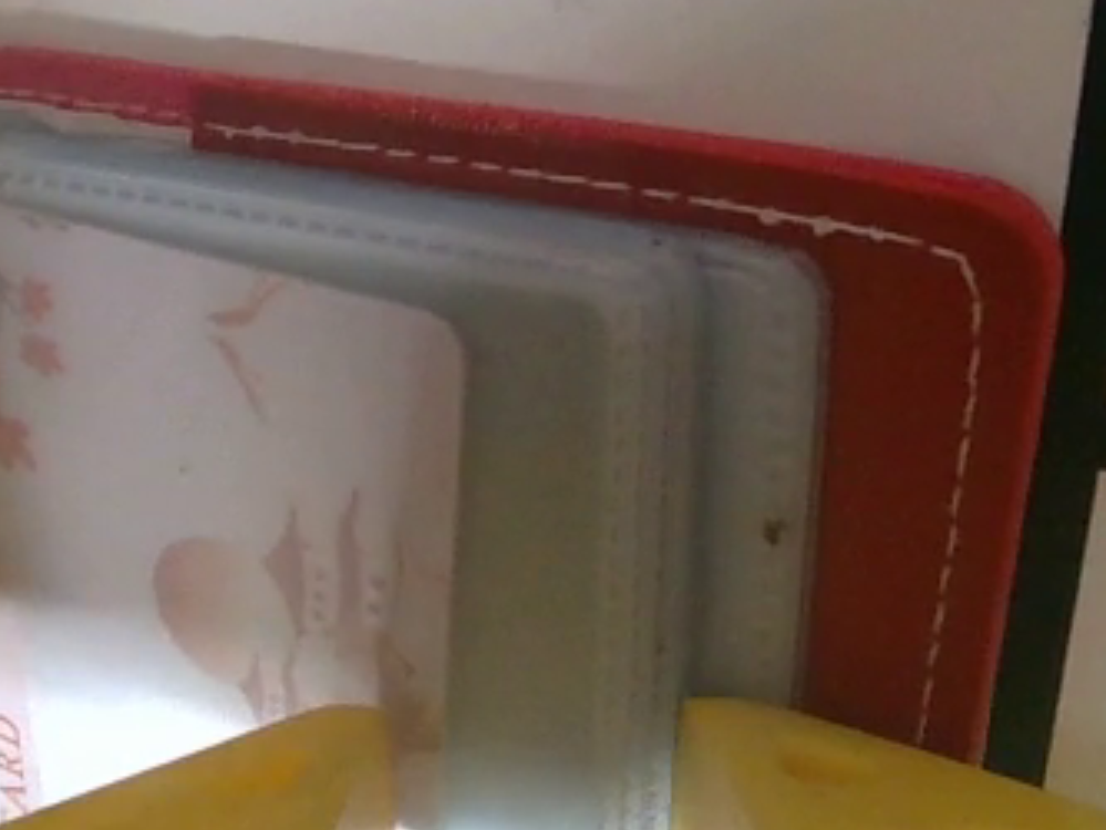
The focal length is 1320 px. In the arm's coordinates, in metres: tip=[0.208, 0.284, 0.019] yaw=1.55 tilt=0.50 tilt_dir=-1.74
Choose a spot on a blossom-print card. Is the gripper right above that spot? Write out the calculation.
Blossom-print card: at (167, 469)
Spot straight below the gripper: (539, 770)
Error right in the picture ≈ -0.027 m
Error up in the picture ≈ 0.019 m
Picture right, in the arm's axes = (cos(yaw), sin(yaw)) = (cos(1.55), sin(1.55)) = (0.021, 1.000)
Picture up, in the arm's axes = (-sin(yaw), cos(yaw)) = (-1.000, 0.021)
Move = error right · picture right + error up · picture up = -0.027 · (0.021, 1.000) + 0.019 · (-1.000, 0.021) = (-0.020, -0.027) m
Goal = tip + move = (0.208, 0.284) + (-0.020, -0.027) = (0.188, 0.257) m
Length of the move = √((-0.020)² + (-0.027)²) = 0.034 m
Lined up (within 0.02 m)? 0.034 ≥ 0.02, so no
